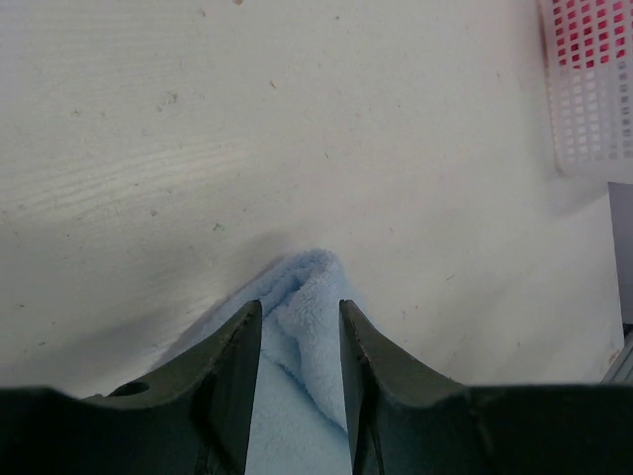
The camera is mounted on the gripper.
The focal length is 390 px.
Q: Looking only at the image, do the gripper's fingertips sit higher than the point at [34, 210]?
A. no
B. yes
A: A
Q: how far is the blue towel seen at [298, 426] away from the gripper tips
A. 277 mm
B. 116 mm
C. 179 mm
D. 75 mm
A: B
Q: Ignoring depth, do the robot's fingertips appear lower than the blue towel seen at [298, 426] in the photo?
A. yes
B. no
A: B
